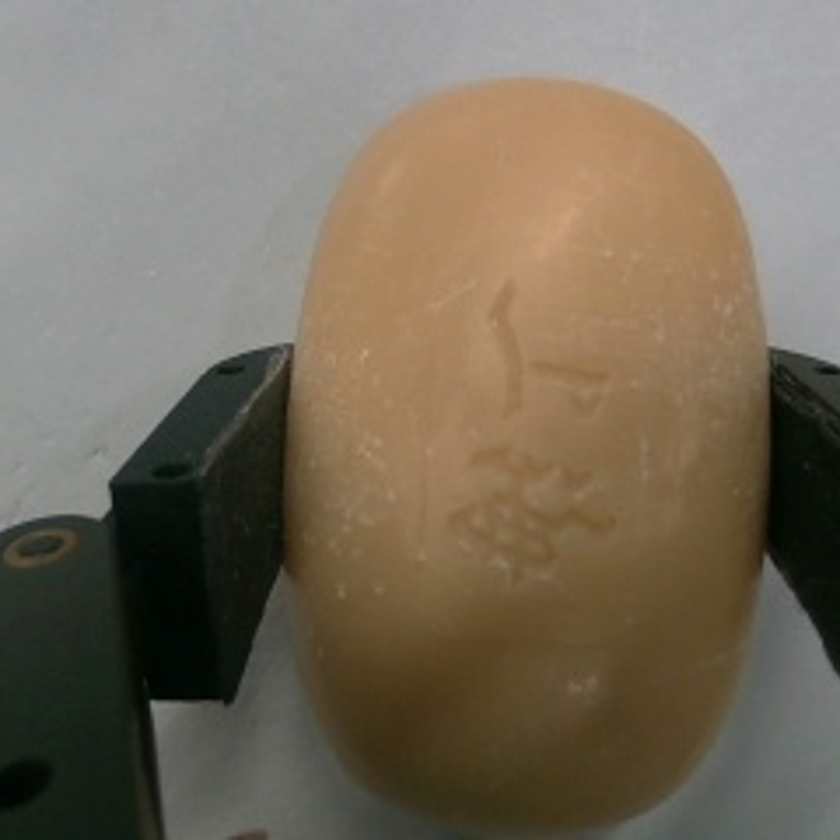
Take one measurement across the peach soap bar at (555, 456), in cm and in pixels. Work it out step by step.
True size ≈ 5.5 cm
Edge pixels: (288, 456), (768, 456)
Size in the image = 768 - 288 = 480 px
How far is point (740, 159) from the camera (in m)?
0.116
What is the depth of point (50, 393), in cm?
10.9
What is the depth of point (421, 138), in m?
0.087
